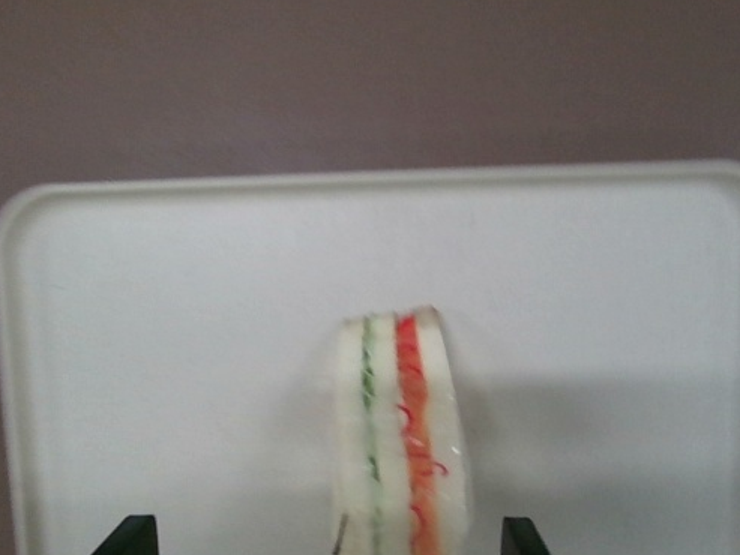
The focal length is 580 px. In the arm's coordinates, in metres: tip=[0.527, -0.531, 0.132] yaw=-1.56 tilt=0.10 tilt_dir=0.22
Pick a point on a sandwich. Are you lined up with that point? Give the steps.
Sandwich: at (400, 480)
Where the gripper would land: (351, 454)
Offset right in the picture ≈ 0.019 m
Offset up in the picture ≈ -0.009 m
Picture right, in the arm's axes = (cos(yaw), sin(yaw)) = (cos(-1.56), sin(-1.56)) = (0.011, -1.000)
Picture up, in the arm's axes = (-sin(yaw), cos(yaw)) = (1.000, 0.011)
Move = offset right × picture right + offset up × picture up = 0.019 × (0.011, -1.000) + (-0.009) × (1.000, 0.011) = (-0.009, -0.019) m
Goal = tip + move = (0.527, -0.531) + (-0.009, -0.019) = (0.518, -0.550) m
Length of the move = √((-0.009)² + (-0.019)²) = 0.021 m
Lined up (within 0.02 m)? 0.021 ≥ 0.02, so no
